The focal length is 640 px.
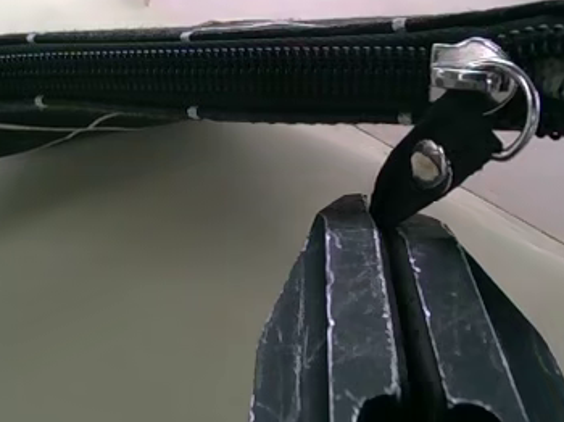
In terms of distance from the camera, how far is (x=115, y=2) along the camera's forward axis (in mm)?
300

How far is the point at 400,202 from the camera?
8.3cm

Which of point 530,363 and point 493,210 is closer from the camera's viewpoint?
point 530,363

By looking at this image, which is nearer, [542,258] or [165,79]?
[165,79]

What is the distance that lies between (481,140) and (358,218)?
0.019m

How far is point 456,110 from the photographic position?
80mm

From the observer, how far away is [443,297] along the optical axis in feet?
0.224

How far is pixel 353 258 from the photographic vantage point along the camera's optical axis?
7.3 cm

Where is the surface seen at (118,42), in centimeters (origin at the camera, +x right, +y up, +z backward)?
(-2.7, 2.8, -10.5)

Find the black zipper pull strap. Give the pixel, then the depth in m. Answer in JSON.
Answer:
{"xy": [435, 160], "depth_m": 0.081}

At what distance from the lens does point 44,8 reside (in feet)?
0.990

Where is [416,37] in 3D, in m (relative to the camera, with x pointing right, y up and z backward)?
(0.018, 0.023, -0.082)

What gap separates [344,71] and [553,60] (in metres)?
0.028

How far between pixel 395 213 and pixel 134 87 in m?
0.048

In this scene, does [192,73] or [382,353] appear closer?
[382,353]

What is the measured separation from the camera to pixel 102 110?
0.362 ft

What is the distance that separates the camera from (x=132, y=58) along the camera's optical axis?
0.102 metres
